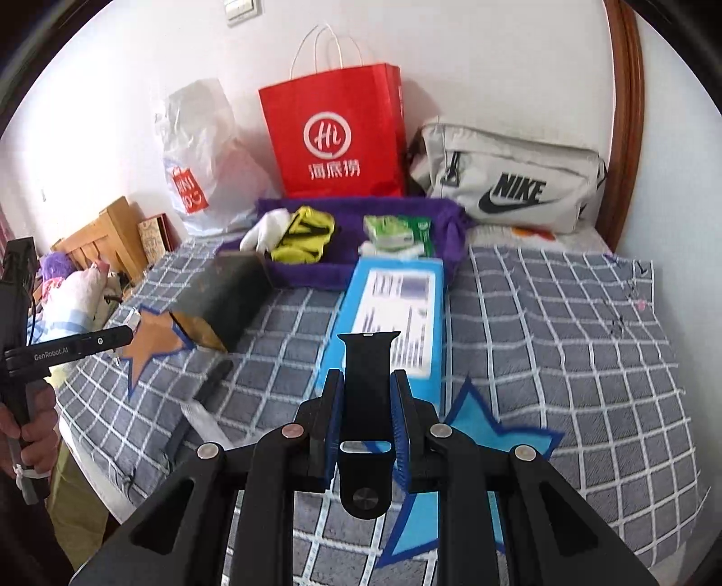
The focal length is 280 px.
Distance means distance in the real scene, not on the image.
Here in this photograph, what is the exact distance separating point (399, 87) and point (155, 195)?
0.81m

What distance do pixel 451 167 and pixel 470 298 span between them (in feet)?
0.78

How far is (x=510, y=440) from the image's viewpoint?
0.598ft

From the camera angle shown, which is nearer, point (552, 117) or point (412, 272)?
point (412, 272)

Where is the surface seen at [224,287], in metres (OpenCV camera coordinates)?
(-0.159, -0.022, 0.282)

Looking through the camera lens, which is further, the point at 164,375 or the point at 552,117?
the point at 552,117

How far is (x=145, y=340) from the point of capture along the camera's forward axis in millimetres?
318

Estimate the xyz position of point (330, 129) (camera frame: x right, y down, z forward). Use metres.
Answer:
(-0.061, -0.295, 0.392)

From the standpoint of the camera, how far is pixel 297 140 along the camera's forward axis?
41.6 centimetres

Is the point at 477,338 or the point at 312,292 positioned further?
the point at 312,292

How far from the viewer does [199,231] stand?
1.685 ft

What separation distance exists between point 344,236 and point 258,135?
358mm

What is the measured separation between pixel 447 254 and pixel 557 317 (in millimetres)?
158

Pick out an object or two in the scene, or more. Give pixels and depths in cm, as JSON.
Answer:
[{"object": "red paper bag", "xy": [334, 135], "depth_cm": 39.8}, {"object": "black rubber watch strap", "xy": [367, 392], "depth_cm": 10.7}, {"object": "grey Nike bag", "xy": [510, 180], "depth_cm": 36.7}, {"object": "purple plush tray", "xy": [446, 216], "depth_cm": 39.1}, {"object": "green packet", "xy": [392, 227], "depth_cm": 36.7}, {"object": "yellow-and-black pouch", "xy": [307, 235], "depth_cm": 37.7}]

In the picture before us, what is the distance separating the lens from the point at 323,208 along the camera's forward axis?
0.48m

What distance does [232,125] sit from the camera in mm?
396

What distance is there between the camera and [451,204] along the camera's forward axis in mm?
409

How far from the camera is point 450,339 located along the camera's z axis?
0.885 feet
